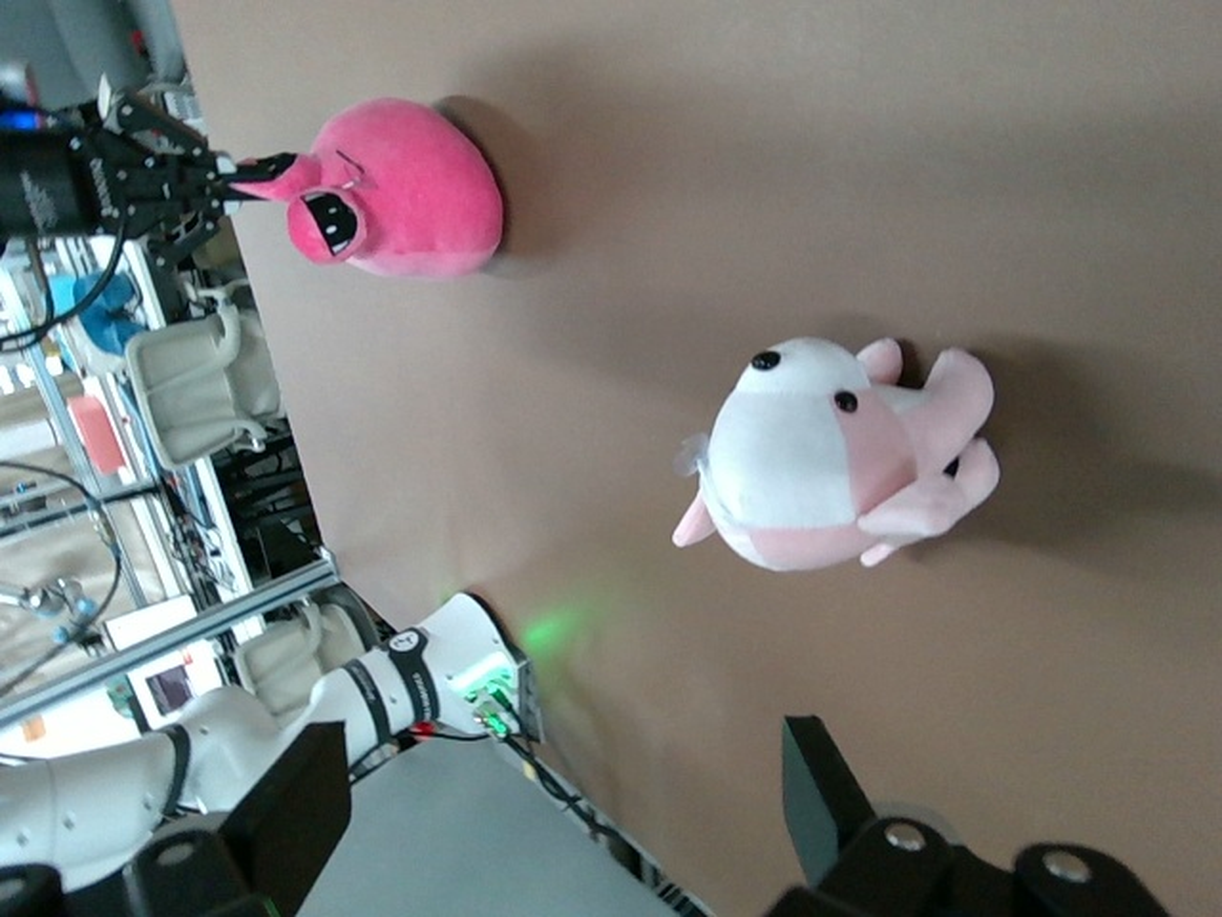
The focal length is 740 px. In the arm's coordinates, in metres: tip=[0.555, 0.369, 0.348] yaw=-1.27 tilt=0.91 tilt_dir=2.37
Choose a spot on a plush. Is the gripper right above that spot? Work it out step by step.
Plush: at (829, 463)
Going straight down, the gripper lands at: (1108, 355)
Error right in the image ~ -0.061 m
Error up in the image ~ -0.032 m
Image right, in the arm's axes = (cos(yaw), sin(yaw)) = (cos(-1.27), sin(-1.27)) = (0.296, -0.955)
Image up, in the arm's axes = (-sin(yaw), cos(yaw)) = (0.955, 0.296)
Move = error right * image right + error up * image up = -0.061 * (0.296, -0.955) + (-0.032) * (0.955, 0.296) = (-0.049, 0.049) m
Target = tip + move = (0.555, 0.369) + (-0.049, 0.049) = (0.506, 0.418) m
Distance to move = sqrt((-0.049)**2 + 0.049**2) = 0.069 m
Lined up (within 0.02 m)? 0.069 >= 0.02, so no
